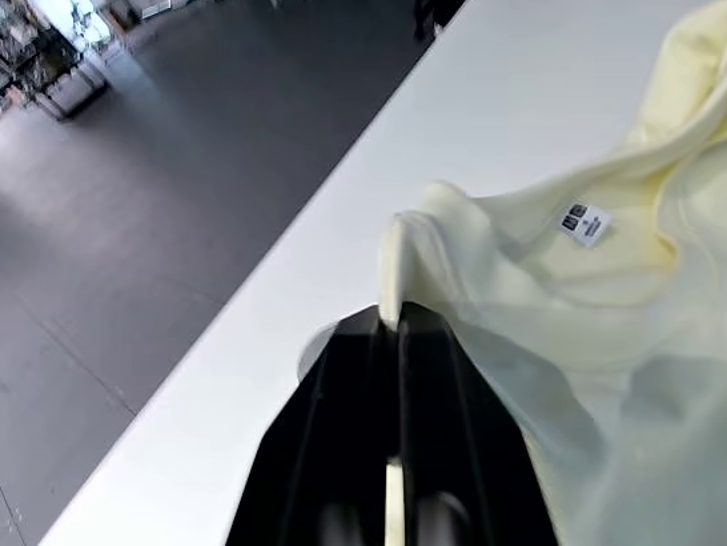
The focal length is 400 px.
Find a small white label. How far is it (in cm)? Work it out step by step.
Pixel: (585, 221)
Opposite edges: (566, 210), (602, 234)
Size in the image = sqrt((602 - 566)^2 + (234 - 210)^2) = 43 px
Physical size: about 2.1 cm
Distance from the camera = focal length * physical size / size in the image = 400 * 2.1 / 43 = 19.5 cm
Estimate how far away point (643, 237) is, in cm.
20.3
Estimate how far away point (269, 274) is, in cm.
39.4
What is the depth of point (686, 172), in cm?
21.1
